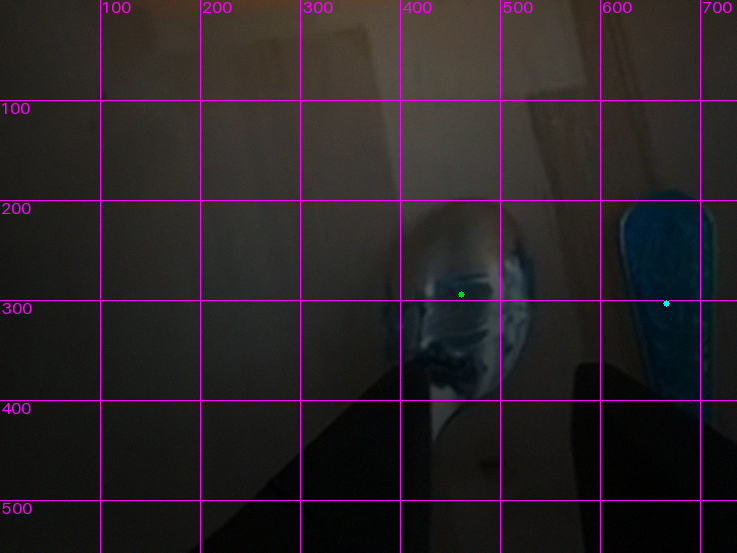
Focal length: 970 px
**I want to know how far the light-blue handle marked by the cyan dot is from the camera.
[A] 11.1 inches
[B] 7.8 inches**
[B]

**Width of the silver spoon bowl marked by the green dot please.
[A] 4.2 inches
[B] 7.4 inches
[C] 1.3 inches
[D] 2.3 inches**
[C]

